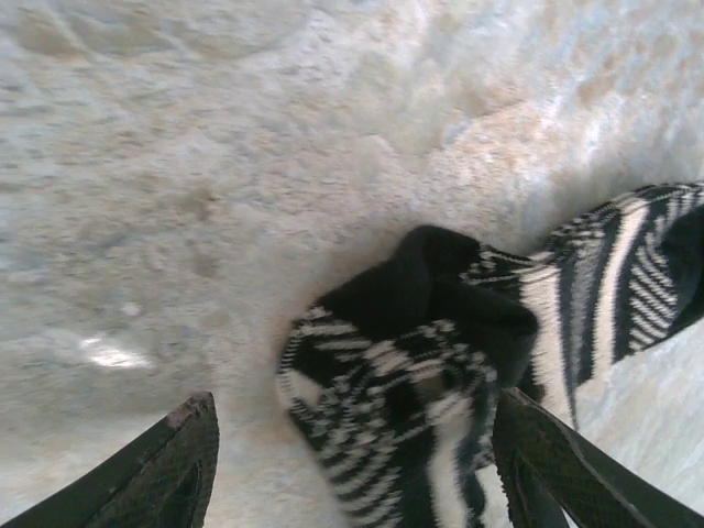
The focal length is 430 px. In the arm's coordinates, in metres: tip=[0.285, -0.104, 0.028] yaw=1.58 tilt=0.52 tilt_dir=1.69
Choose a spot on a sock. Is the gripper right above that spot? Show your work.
Sock: pixel (418, 363)
Where the gripper would land: (346, 402)
Error right in the image ≈ 0.015 m
Error up in the image ≈ 0.009 m
Image right, in the arm's axes = (cos(yaw), sin(yaw)) = (cos(1.58), sin(1.58)) = (-0.009, 1.000)
Image up, in the arm's axes = (-sin(yaw), cos(yaw)) = (-1.000, -0.009)
Move = error right × image right + error up × image up = 0.015 × (-0.009, 1.000) + 0.009 × (-1.000, -0.009) = (-0.009, 0.015) m
Target = tip + move = (0.285, -0.104) + (-0.009, 0.015) = (0.276, -0.089) m
Distance to move = √((-0.009)² + 0.015²) = 0.017 m
Lined up (within 0.02 m)? 0.017 < 0.02, so yes
